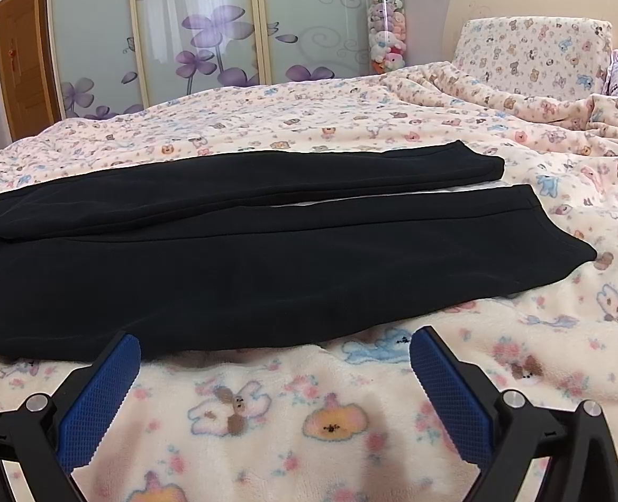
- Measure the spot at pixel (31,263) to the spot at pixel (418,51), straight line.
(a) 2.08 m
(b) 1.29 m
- a
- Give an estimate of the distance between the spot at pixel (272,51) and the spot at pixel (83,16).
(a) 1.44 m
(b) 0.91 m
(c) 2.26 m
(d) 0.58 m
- a
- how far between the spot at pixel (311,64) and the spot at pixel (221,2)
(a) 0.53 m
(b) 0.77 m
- b
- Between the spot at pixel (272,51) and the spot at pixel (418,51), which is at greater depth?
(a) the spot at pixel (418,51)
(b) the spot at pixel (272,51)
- b
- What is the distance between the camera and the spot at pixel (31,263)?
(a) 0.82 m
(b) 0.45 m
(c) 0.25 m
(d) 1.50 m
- c
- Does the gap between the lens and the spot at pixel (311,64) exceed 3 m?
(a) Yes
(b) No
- b
